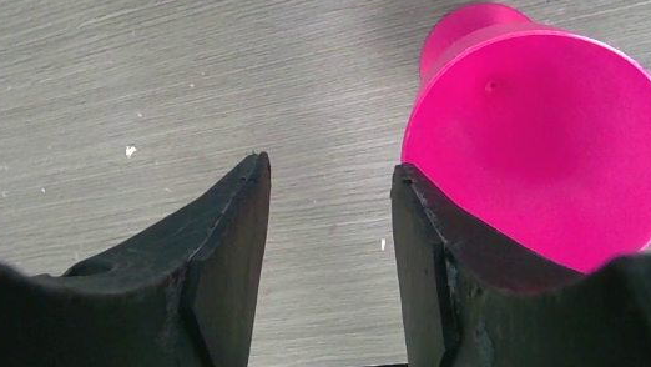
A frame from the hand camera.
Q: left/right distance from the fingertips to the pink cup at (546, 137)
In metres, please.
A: Around 0.077 metres right.
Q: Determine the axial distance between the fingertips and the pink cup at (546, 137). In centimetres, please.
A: Approximately 3.1 centimetres.
